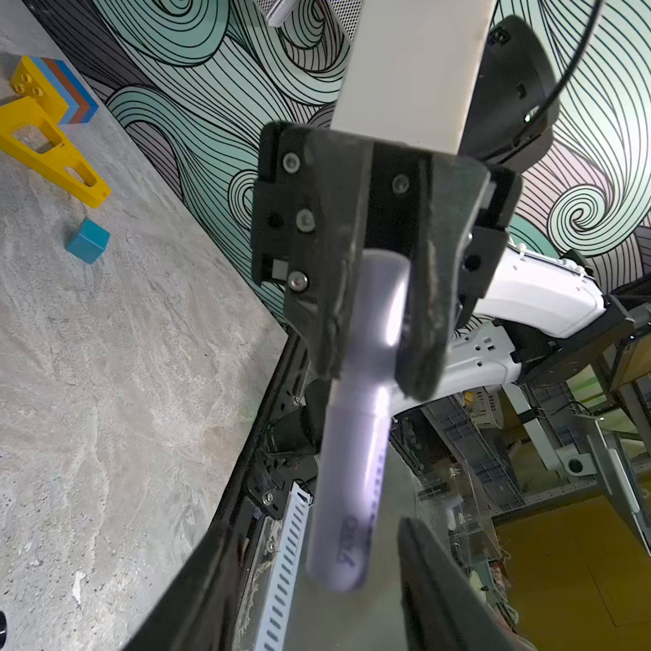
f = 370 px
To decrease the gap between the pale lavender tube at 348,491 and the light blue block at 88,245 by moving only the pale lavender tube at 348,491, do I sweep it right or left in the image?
left

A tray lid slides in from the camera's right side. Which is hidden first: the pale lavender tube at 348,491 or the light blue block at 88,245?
the pale lavender tube

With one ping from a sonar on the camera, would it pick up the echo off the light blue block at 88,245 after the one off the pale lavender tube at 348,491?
yes

